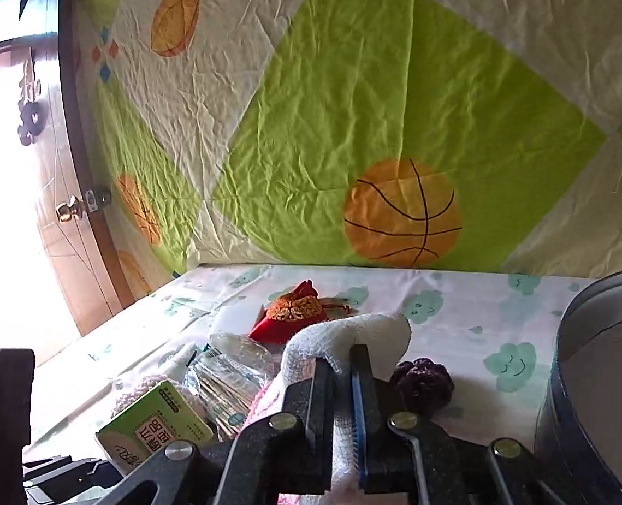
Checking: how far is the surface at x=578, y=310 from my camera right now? 18.4 cm
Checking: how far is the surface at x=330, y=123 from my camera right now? 37.2 cm
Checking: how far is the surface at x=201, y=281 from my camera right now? 59.9 cm
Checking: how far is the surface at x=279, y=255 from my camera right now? 52.8 cm
